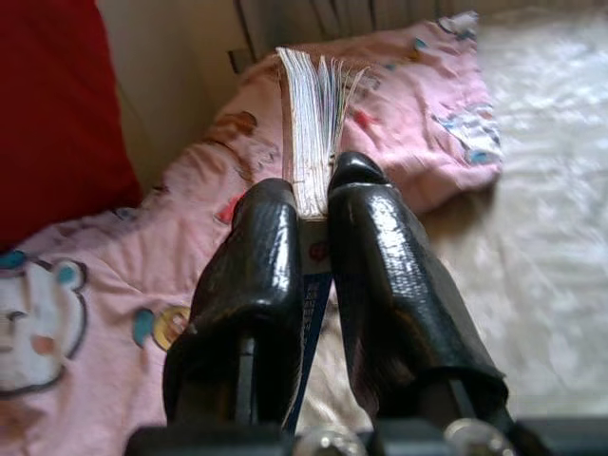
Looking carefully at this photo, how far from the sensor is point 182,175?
80.6 cm

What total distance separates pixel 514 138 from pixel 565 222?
0.226 meters

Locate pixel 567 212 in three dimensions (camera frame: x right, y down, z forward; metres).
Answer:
(0.369, -0.016, 0.515)

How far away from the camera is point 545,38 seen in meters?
0.942

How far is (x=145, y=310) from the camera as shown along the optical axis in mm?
499

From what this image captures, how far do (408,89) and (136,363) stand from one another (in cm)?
78.0

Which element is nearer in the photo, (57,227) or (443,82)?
(57,227)

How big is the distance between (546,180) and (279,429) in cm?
64.8

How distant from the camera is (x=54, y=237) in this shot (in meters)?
0.692

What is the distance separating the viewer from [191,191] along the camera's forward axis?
74.8cm

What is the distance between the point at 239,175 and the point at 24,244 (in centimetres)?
39.2

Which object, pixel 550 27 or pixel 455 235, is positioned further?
pixel 550 27

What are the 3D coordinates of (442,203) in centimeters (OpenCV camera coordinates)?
(21.8, -3.1, 58.0)

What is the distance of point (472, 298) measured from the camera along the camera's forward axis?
0.447 metres

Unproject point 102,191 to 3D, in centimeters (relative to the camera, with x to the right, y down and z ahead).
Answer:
(-41.6, -6.8, 79.0)

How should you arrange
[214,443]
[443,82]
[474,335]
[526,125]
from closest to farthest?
[214,443] < [474,335] < [526,125] < [443,82]

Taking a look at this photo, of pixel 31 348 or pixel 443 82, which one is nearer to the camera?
pixel 31 348

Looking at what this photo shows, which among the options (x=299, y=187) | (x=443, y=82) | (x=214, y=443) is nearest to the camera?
(x=214, y=443)

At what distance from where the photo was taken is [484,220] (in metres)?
0.538

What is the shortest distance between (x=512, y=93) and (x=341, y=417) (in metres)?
0.743

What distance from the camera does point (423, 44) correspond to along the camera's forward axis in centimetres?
101.0

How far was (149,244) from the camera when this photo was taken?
0.580 m

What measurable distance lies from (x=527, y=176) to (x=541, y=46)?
1.780 feet
